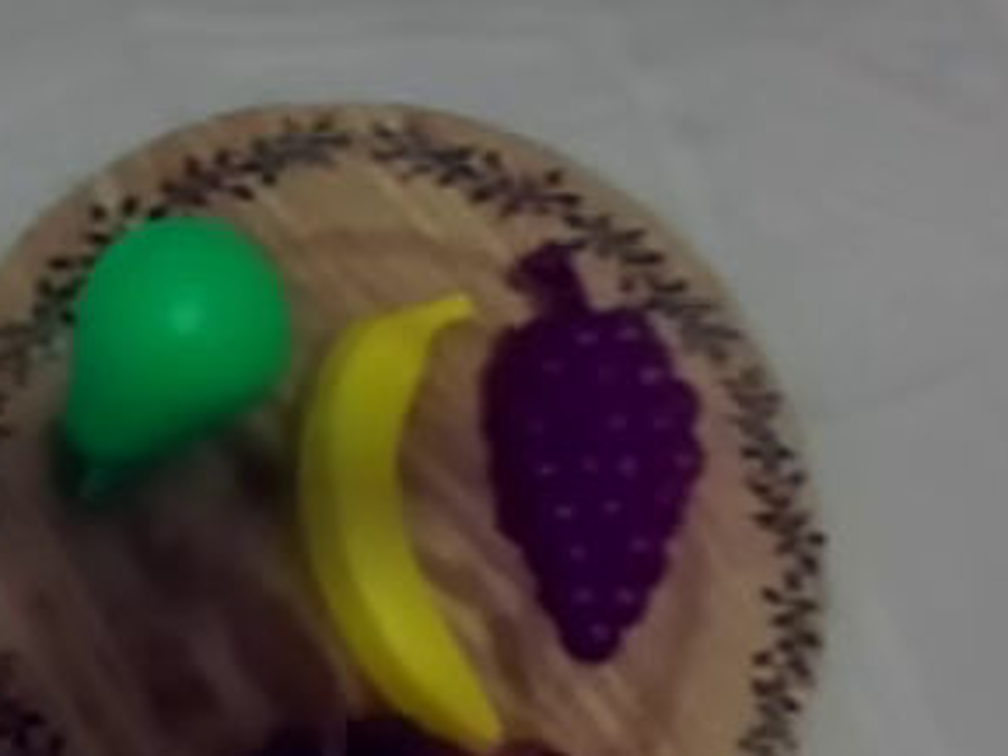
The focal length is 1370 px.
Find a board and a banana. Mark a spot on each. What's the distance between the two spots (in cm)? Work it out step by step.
Board: pixel (187, 638), depth ≈ 41.5 cm
Banana: pixel (379, 568), depth ≈ 39.9 cm
Difference in the image plane ≈ 6.3 cm
Depth difference = 41.5 - 39.9 = 1.6 cm
Distance = √(difference in the image plane² + depth difference²) = √(6.3² + 1.6²) = 6.5 cm
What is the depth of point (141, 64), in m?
0.446
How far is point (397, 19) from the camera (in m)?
0.471
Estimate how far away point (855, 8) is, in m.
0.522
